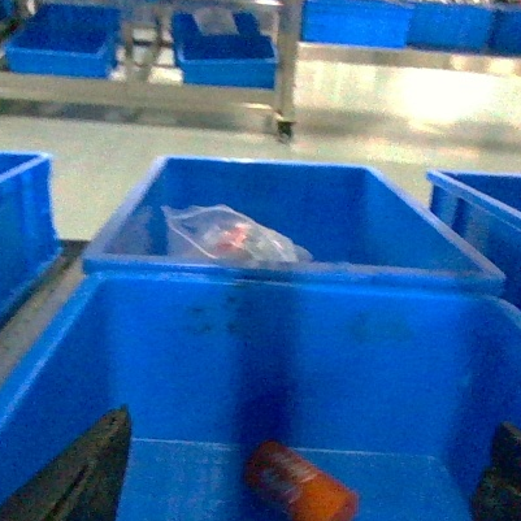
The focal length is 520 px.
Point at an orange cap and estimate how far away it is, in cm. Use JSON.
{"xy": [304, 493], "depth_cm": 38.1}
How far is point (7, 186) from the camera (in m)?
0.671
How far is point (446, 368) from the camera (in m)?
0.425
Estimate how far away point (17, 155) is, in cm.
82.3
